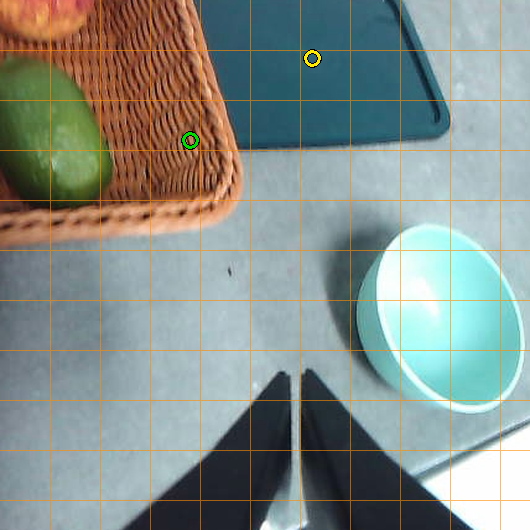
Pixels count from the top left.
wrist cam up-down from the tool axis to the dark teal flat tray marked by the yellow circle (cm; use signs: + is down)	-5.8
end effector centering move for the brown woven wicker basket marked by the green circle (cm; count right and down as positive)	(-6.2, -1.9)
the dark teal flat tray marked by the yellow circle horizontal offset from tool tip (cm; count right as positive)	1.2
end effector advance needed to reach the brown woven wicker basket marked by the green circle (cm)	21.7
